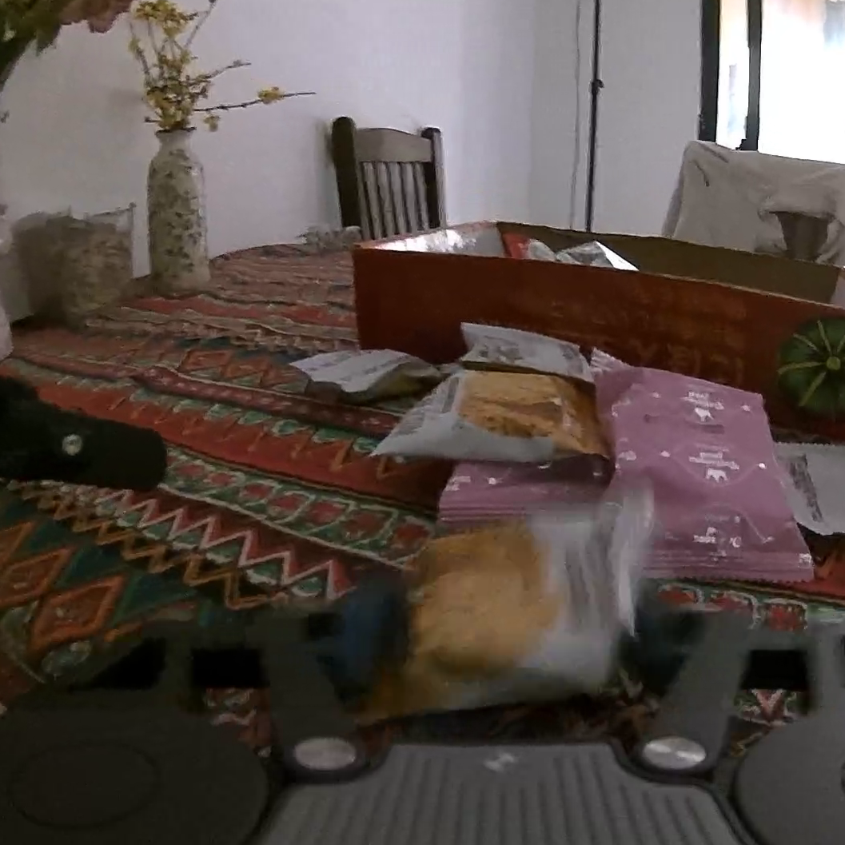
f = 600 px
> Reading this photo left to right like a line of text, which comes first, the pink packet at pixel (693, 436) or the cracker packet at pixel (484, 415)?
the cracker packet
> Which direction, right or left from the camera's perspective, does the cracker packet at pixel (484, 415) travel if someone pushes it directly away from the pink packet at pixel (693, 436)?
left
